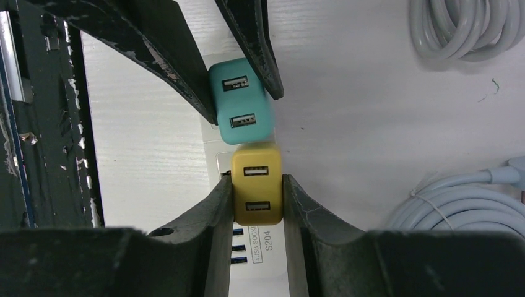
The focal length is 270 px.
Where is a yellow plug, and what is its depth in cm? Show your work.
Location: (255, 158)
Edges: (255, 143), (258, 225)
Span in pixels = sqrt((258 - 255)^2 + (225 - 143)^2) = 82 px
Real span ≈ 4.1 cm
Distance from the camera = focal length * real span / span in pixels = 270 * 4.1 / 82 = 13.5 cm
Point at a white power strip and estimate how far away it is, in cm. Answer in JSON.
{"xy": [269, 250], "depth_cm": 19.0}
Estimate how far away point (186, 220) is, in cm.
8.4
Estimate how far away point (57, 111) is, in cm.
21.9
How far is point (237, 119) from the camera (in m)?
0.129
